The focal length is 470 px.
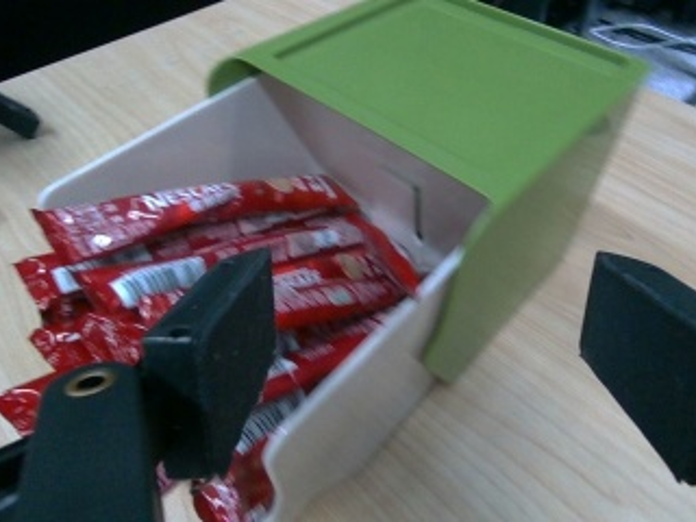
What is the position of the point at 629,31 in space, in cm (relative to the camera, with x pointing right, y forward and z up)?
(109.4, 174.7, 89.2)

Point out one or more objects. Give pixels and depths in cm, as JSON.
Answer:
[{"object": "green box", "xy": [444, 90], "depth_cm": 19.4}, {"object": "red packets", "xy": [216, 244], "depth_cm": 20.5}, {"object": "white drawer", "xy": [344, 420], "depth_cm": 15.2}]

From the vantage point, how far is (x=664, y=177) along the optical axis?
1.102 feet

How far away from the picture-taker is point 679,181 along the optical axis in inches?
13.10

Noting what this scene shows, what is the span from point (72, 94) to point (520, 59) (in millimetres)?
408

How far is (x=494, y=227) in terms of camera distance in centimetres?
14.9

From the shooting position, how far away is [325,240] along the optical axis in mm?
236

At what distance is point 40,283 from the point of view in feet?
0.61

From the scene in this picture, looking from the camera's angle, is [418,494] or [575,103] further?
[418,494]

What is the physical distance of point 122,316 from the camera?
165mm

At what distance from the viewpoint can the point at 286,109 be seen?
0.24m

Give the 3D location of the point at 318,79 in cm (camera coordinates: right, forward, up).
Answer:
(-1.2, 19.7, 7.5)

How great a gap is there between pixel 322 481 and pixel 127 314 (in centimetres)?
9.2

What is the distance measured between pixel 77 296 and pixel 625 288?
0.19 meters

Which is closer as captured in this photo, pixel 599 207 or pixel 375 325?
pixel 375 325

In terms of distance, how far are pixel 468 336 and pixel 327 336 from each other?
0.07 metres

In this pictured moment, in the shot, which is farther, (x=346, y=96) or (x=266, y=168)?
(x=266, y=168)

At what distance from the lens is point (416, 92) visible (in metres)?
0.19
